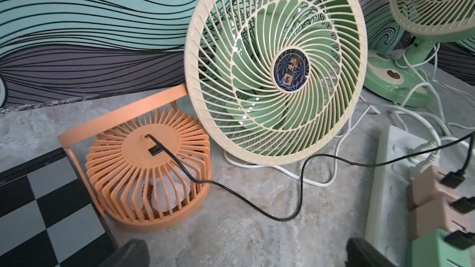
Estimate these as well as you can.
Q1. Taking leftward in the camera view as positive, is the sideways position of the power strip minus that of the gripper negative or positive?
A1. Negative.

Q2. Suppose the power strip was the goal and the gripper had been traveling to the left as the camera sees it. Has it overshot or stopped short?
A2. Overshot.

